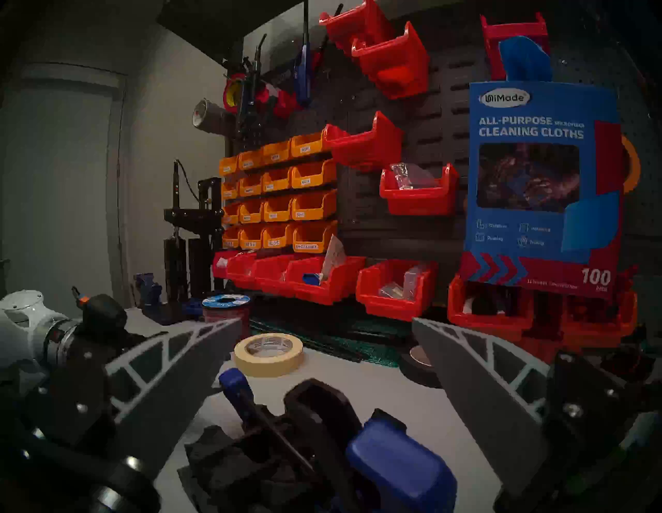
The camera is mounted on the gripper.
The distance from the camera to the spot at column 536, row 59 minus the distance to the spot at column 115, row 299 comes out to -161.0cm.
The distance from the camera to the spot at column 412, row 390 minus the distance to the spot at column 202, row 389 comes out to 25.2cm.
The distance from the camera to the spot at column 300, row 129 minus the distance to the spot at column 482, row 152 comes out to 40.9cm.
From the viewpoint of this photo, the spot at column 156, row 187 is 146.1cm away.
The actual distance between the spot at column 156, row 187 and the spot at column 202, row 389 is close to 177.8cm.
